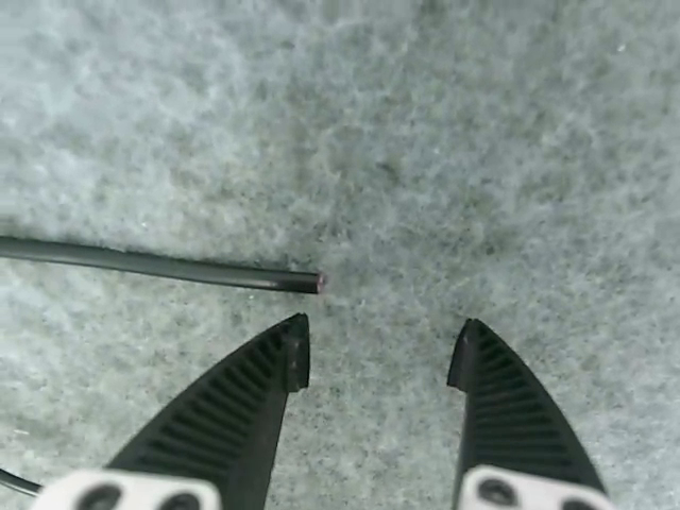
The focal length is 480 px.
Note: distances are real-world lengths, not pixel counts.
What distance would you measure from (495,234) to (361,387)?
0.056 m

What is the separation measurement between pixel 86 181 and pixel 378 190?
0.069 metres

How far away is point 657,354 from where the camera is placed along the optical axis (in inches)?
5.06

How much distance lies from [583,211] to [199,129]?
0.091 m

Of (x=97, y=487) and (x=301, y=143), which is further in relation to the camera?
(x=301, y=143)

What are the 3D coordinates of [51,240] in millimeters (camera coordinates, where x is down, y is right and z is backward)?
(-4, -74, -119)

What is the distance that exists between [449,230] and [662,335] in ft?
0.213

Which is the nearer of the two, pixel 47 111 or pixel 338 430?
pixel 47 111

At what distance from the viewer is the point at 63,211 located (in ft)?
0.381

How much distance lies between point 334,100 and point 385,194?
24 millimetres

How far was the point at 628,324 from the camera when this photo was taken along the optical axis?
125 mm

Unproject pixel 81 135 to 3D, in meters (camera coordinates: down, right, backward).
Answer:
(-0.027, -0.061, -0.109)

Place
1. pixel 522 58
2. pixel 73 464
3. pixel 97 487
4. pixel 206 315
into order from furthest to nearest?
pixel 73 464 → pixel 206 315 → pixel 522 58 → pixel 97 487

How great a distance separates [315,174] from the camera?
11.1 cm

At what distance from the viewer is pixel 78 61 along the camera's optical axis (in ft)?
0.338

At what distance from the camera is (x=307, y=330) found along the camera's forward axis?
0.395 ft

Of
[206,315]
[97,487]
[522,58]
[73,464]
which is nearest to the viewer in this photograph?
[97,487]

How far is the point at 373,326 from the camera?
0.414 feet

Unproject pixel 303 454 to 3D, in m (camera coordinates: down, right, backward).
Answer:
(0.059, -0.014, -0.143)

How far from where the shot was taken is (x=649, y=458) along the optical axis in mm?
143

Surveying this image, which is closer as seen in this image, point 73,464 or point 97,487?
point 97,487

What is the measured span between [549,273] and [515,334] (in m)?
0.019

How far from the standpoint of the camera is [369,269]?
120mm
